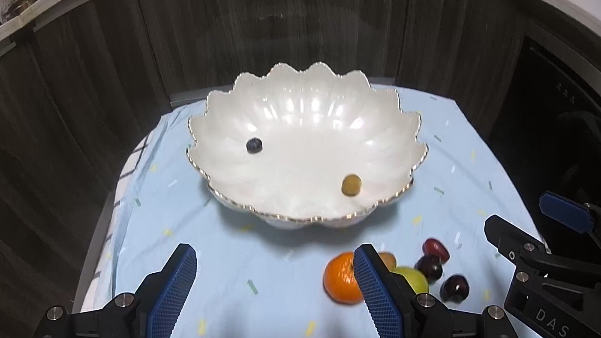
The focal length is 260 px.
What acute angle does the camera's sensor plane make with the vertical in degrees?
46°.
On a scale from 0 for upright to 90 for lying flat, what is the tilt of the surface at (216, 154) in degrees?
38°.
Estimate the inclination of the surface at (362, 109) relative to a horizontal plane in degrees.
52°.
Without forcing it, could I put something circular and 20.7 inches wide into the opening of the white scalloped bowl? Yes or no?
No.
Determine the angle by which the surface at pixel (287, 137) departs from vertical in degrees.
89°.
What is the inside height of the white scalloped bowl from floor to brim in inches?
2.4 inches.
